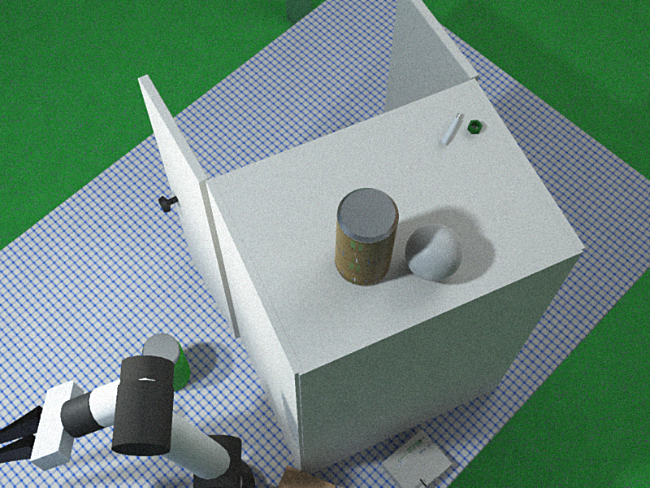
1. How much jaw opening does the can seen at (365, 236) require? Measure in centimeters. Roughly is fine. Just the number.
6
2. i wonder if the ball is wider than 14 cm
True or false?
False
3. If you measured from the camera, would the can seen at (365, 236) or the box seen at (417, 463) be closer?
can
